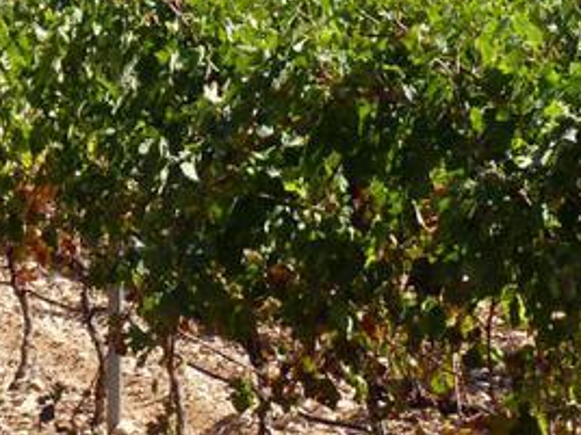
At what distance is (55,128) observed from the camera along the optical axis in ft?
20.6

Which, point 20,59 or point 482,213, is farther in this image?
point 20,59

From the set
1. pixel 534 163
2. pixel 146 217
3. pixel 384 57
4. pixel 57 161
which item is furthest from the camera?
pixel 57 161

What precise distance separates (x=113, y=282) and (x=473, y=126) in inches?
89.0

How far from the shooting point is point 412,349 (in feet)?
15.0

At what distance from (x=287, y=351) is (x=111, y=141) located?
1.06 m

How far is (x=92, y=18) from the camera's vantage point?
18.4 ft

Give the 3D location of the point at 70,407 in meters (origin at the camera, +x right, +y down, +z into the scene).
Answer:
(-1.04, 0.90, 7.49)

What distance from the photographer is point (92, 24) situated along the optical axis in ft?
18.4

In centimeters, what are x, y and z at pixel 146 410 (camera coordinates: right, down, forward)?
(-67, 89, 738)

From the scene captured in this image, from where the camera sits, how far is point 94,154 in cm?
600

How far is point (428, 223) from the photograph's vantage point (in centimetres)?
454

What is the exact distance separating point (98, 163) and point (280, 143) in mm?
1514

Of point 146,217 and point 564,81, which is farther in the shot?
point 146,217

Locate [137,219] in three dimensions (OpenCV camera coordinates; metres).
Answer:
(-0.52, 0.01, 5.40)

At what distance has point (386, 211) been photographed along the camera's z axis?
4496 mm

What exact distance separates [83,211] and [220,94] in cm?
129

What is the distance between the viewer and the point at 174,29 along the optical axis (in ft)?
16.9

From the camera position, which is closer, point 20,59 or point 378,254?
point 378,254

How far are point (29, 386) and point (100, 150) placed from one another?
227cm

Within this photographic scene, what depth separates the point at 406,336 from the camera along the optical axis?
16.0 feet

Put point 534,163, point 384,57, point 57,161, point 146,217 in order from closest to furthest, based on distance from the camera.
point 534,163
point 384,57
point 146,217
point 57,161

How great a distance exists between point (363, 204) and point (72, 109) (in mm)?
1790
